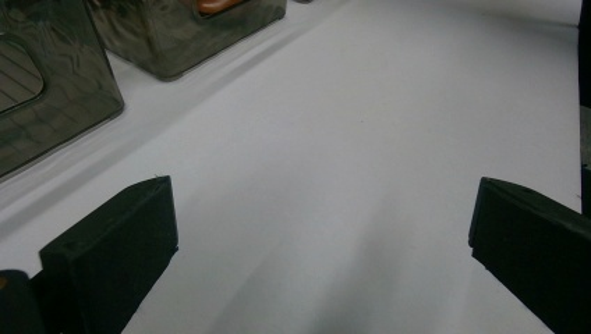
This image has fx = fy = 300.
In this image, the depth of the spot at (360, 306) is roughly 132 millimeters.
In this image, the depth of the spot at (27, 42) is roughly 131 millimeters.
In this image, the depth of the spot at (219, 195) is roughly 160 millimeters.
In this image, the depth of the spot at (14, 196) is roughly 147 millimeters.
In this image, the depth of the spot at (94, 109) is roughly 172 millimeters.
